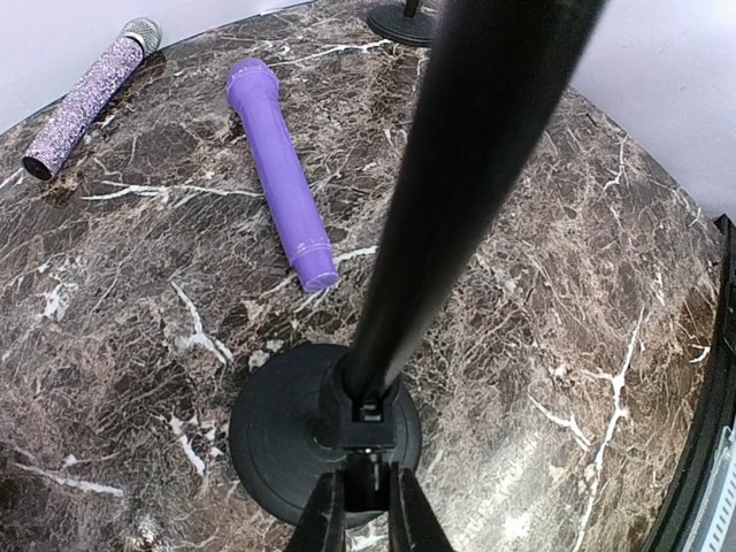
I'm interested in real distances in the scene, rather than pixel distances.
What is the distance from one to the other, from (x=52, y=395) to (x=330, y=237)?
0.758 ft

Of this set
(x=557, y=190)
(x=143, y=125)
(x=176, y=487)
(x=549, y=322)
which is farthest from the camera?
(x=557, y=190)

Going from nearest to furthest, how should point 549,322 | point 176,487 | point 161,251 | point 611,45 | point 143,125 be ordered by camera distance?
point 176,487 → point 161,251 → point 549,322 → point 143,125 → point 611,45

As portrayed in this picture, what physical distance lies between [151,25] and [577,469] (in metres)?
0.591

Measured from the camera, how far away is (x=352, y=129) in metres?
0.355

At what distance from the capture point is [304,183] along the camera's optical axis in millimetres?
277

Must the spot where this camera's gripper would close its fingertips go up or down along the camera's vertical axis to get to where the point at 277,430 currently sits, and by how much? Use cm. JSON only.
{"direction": "down", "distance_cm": 3.0}

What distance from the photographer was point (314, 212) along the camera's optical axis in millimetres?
267

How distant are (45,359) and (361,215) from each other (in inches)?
10.27

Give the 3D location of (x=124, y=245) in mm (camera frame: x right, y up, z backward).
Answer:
(-174, 24, -257)

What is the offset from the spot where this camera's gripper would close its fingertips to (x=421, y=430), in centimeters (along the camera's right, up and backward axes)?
(3.5, -3.8, -13.2)

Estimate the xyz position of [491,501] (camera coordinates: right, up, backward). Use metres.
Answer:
(0.087, -0.148, -0.221)

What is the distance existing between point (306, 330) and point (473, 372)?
119mm

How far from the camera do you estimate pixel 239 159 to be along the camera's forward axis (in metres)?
0.313

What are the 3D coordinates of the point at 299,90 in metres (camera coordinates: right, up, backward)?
(-0.061, 0.192, -0.371)

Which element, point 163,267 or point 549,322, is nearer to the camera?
point 163,267

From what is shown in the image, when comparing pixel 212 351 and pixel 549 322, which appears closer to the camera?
pixel 212 351

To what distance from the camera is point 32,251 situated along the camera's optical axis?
9.37 inches

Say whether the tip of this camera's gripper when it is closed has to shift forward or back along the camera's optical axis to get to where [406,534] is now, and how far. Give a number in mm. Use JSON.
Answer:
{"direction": "back", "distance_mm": 31}

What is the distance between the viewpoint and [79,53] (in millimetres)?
318

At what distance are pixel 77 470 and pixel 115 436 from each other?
3.7 centimetres

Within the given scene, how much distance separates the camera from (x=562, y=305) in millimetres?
305

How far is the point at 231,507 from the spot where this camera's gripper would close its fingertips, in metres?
0.150

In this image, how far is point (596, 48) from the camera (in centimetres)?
50.3

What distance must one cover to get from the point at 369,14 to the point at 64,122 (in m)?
0.415

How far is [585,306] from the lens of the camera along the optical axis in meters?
0.310

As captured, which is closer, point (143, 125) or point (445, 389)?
point (445, 389)
